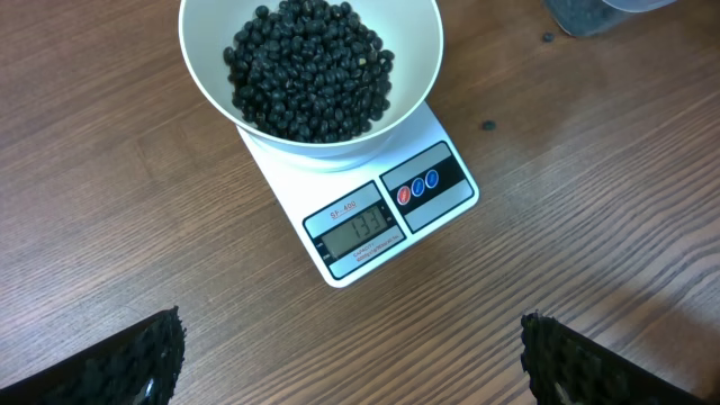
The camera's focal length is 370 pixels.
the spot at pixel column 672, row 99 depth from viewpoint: 384 mm
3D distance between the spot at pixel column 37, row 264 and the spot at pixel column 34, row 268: 3 mm
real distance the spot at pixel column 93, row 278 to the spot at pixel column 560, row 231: 396 mm
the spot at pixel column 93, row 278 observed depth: 278 mm
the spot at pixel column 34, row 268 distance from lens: 274 mm
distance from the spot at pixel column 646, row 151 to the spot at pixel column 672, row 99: 73 mm
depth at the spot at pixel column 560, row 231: 337 mm
